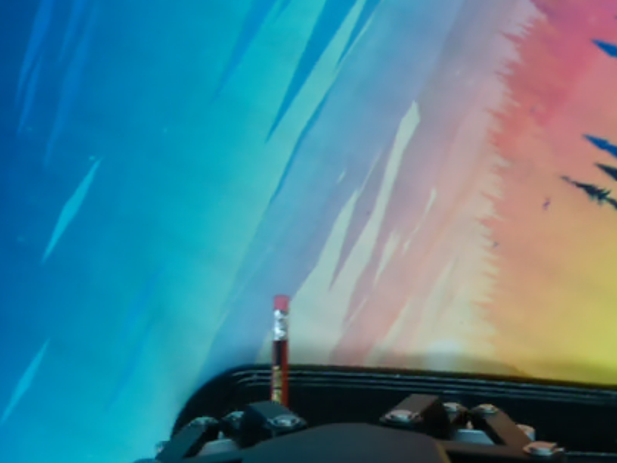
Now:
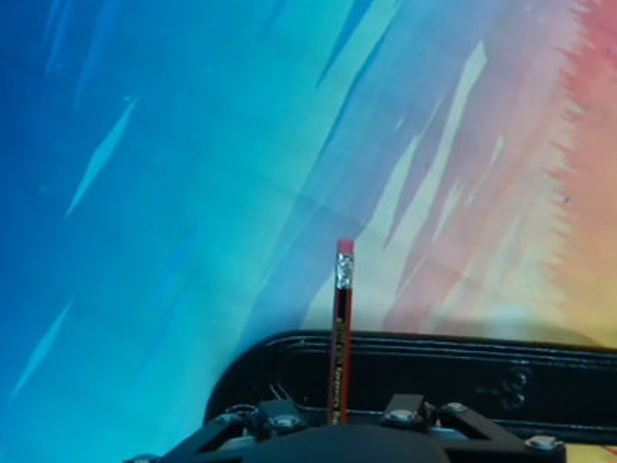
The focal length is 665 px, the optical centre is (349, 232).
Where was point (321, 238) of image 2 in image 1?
[271, 280]
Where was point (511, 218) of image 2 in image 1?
[445, 262]
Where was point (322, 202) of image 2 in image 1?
[272, 248]
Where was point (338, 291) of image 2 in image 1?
[276, 342]
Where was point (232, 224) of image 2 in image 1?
[191, 269]
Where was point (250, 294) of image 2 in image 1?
[208, 331]
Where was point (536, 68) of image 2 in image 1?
[466, 125]
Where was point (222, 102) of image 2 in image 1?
[179, 159]
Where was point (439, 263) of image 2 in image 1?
[379, 302]
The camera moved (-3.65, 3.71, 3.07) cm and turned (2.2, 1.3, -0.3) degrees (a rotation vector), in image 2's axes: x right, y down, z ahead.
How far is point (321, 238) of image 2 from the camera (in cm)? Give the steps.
In image 1: (271, 280)
Lens distortion: small
Corrected for the turn = (271, 280) rotated by (-2.2, -1.3, 0.3) degrees = (255, 305)
Parallax in y = 305 − 238 = 67 px
Pixels from centre = 305 − 232 = 73 px
Depth = (focal length × move down − pixels from centre × move ahead) ÷ parallax = (665 × 3.71 − 73 × 3.07) ÷ 67 = (2467.15 − 224.11) ÷ 67 = 2243.04 ÷ 67 = 33.5 cm
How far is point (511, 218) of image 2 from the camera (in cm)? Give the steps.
In image 1: (445, 262)
Lens distortion: small
Corrected for the turn = (445, 262) rotated by (-2.2, -1.3, 0.3) degrees = (430, 288)
Parallax in x = 430 − 511 = -81 px
Pixels from centre = 430 − 349 = 81 px
Depth = (focal length × move right − pixels from centre × move ahead) ÷ parallax = (665 × (-3.65) − 81 × 3.07) ÷ (-81) = (-2427.25 − 248.67) ÷ (-81) = -2675.92 ÷ (-81) = 33.0 cm
